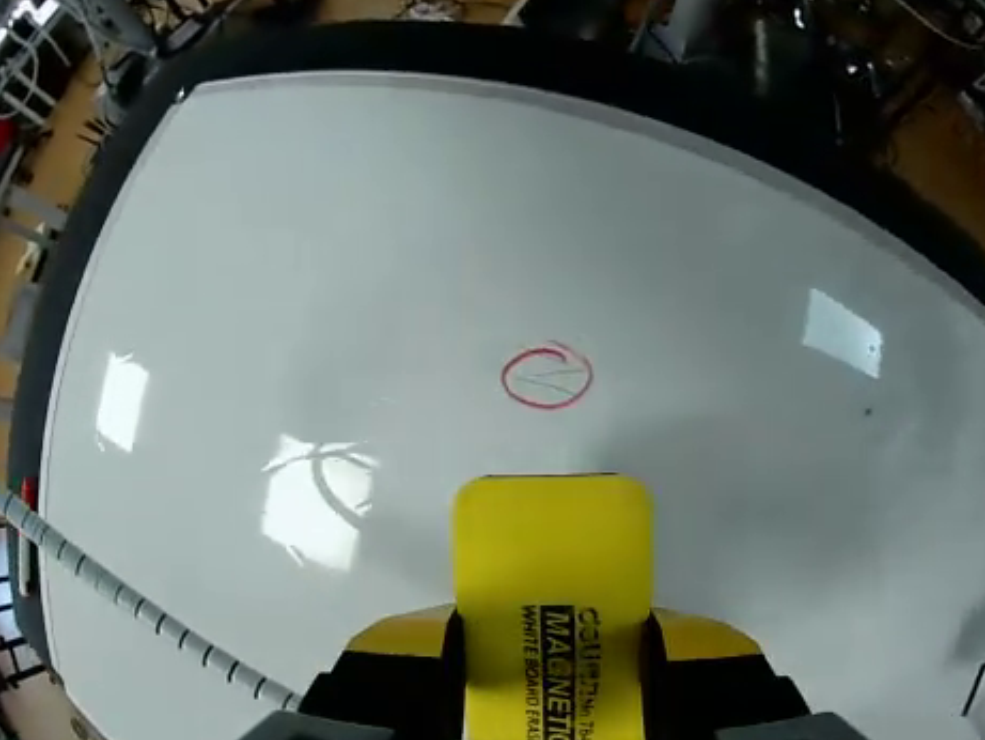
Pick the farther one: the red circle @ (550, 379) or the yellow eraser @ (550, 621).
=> The red circle, I'd say.
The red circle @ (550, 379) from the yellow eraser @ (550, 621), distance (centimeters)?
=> My estimate is 12.0 cm.
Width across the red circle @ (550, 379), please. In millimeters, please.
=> Approximately 40 mm.
